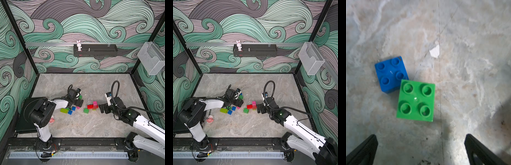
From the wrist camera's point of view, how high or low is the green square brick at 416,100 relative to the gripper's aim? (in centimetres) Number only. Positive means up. 3.8
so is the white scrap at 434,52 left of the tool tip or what Nope.
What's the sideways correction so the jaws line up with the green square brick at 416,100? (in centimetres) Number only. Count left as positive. 0.5
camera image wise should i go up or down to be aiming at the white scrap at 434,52 up
